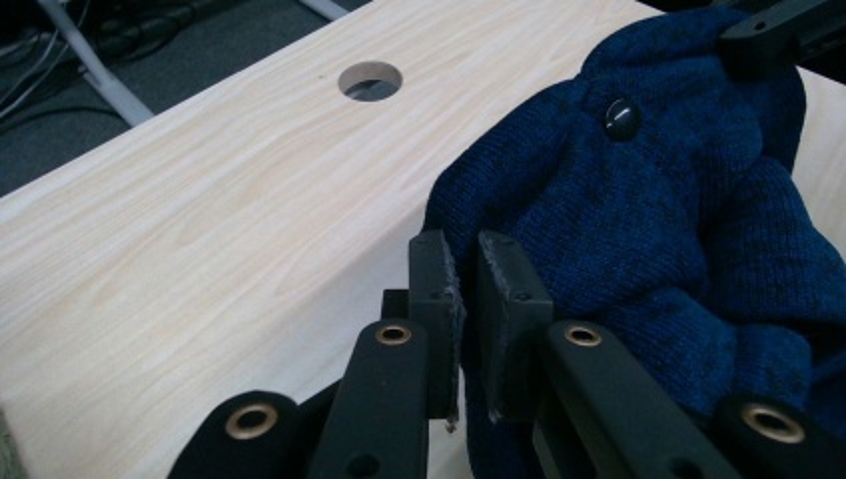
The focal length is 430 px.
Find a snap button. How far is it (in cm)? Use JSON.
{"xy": [623, 112], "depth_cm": 10.4}
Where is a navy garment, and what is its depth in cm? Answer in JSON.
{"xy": [657, 218], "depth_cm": 9.7}
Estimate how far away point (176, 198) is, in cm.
27.1
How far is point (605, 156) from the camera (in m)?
0.102
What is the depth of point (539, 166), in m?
0.096
